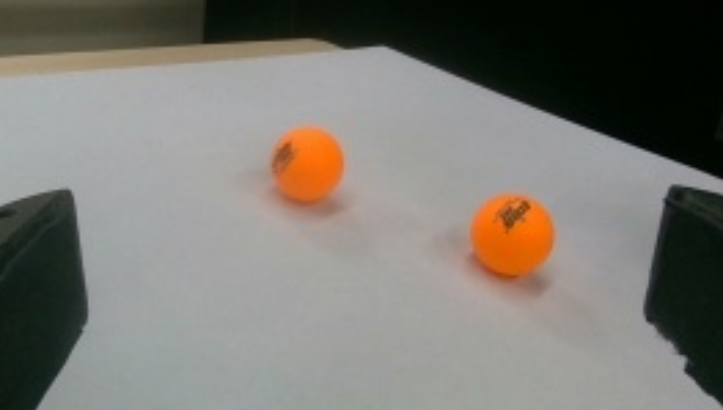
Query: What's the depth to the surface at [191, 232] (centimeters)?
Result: Close to 27.5 cm.
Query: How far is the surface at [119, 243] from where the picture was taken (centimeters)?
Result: About 25.3 cm.
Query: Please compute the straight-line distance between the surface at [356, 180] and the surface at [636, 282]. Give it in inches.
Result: About 6.5 in, straight-line.
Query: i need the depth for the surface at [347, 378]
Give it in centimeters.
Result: Somewhere near 22.1 cm.
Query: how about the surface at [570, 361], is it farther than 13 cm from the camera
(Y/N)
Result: Y
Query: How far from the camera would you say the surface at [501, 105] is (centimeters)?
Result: 58.0 cm, roughly.
